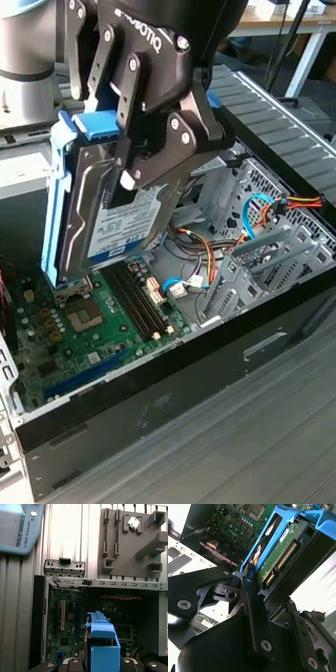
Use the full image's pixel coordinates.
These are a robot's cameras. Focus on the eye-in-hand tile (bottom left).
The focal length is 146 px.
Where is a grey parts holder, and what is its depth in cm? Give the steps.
Location: (134, 540)
Endpoints: (133, 576), (136, 512)
Size in the image = √((136 - 133)² + (576 - 512)²) = 64 px
Physical size ≈ 21.4 cm
Distance = focal length · physical size / size in the image = 146 · 21.4 / 64 = 48.8 cm
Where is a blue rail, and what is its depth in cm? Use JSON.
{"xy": [104, 649], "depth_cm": 10.9}
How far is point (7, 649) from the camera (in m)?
0.420
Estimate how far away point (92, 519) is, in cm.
47.4
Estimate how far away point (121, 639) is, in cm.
42.5
